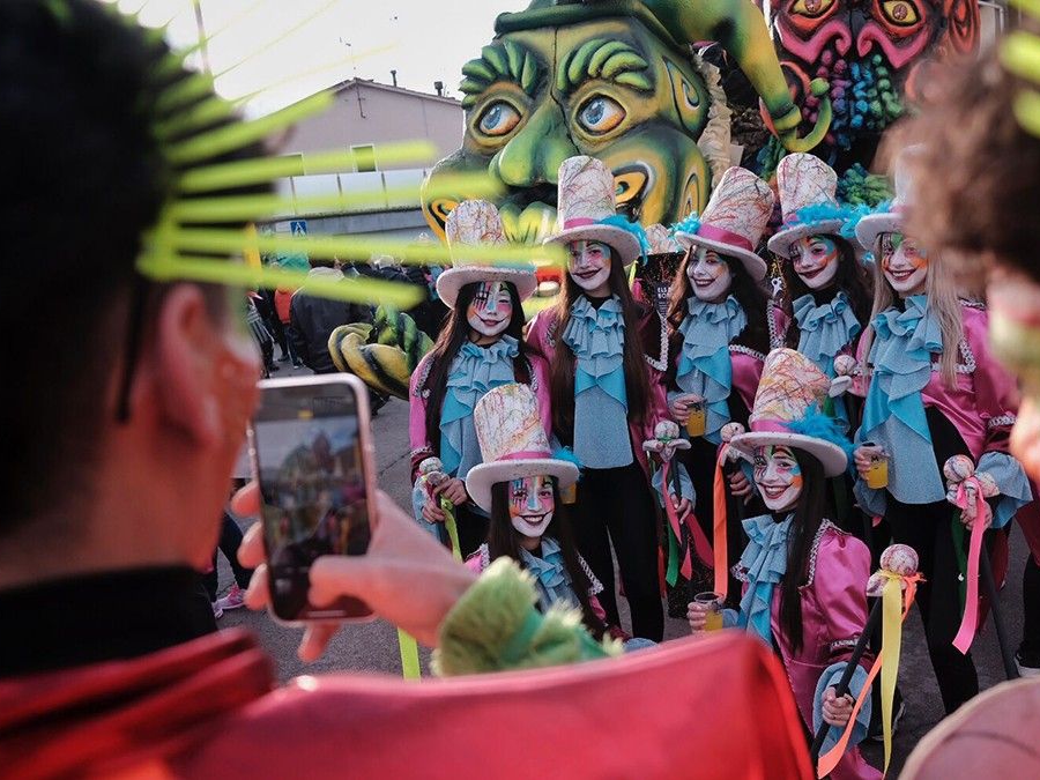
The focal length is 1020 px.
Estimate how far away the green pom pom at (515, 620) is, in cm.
122.0
